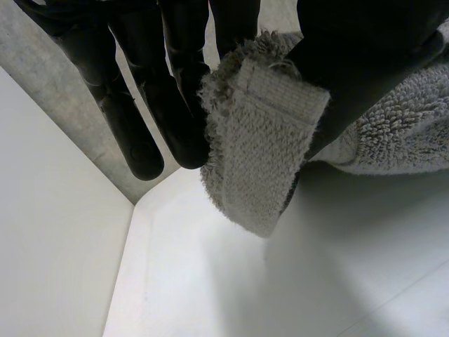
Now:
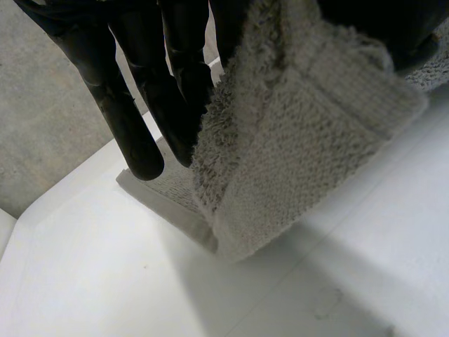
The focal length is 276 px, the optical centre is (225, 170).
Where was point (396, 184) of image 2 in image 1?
out of view
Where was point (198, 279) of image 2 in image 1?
[320, 274]
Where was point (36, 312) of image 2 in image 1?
[167, 281]
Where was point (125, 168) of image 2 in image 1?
hidden
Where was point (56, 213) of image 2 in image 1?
[170, 204]
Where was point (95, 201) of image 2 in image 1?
[207, 198]
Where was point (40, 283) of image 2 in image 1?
[166, 260]
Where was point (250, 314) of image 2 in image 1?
[378, 311]
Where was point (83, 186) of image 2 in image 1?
[192, 183]
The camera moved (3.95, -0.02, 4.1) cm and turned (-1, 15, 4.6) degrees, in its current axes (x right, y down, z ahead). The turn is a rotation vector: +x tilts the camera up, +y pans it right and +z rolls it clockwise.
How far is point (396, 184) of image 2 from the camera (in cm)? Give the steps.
Same point in image 1: out of view, so can't triangulate
Depth by eye ≈ 15.8 cm
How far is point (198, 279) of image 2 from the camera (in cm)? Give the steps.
Same point in image 1: (320, 274)
Lens distortion: small
Without the rotation = (320, 274) rotated by (1, -15, -4.6) degrees = (251, 258)
Disparity in x = 251 − 198 = 53 px
Pixels from centre = 251 − 225 = 26 px
Depth = (focal length × move right − pixels from centre × move ahead) ÷ disparity = (276 × 3.95 − 26 × 4.1) ÷ 53 = (1090.2 − 106.6) ÷ 53 = 983.6 ÷ 53 = 18.6 cm
